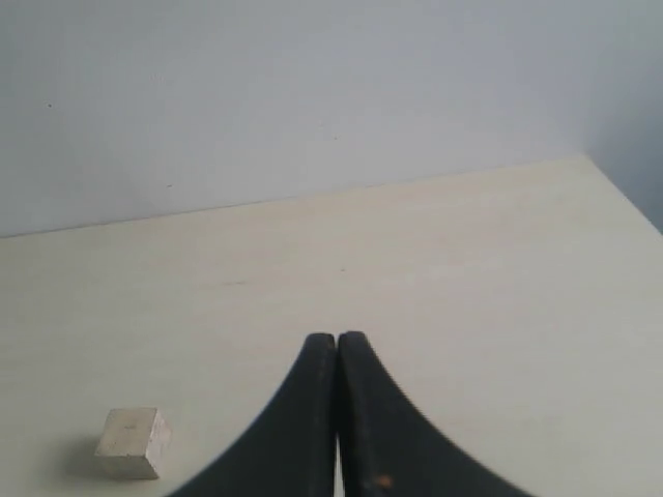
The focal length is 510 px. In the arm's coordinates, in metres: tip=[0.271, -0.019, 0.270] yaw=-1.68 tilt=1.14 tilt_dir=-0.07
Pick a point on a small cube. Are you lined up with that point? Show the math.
Small cube: at (133, 442)
Going straight down, the gripper lands: below the picture
Error right in the picture ≈ -0.166 m
Error up in the picture ≈ 0.098 m
Picture right, in the arm's axes = (cos(yaw), sin(yaw)) = (cos(-1.68), sin(-1.68)) = (-0.109, -0.994)
Picture up, in the arm's axes = (-sin(yaw), cos(yaw)) = (0.994, -0.109)
Move = error right * picture right + error up * picture up = -0.166 * (-0.109, -0.994) + 0.098 * (0.994, -0.109) = (0.116, 0.154) m
Goal = tip + move = (0.271, -0.019) + (0.116, 0.154) = (0.387, 0.135) m
Distance to move = sqrt(0.116^2 + 0.154^2) = 0.193 m
Lined up (within 0.02 m)? 0.193 >= 0.02, so no
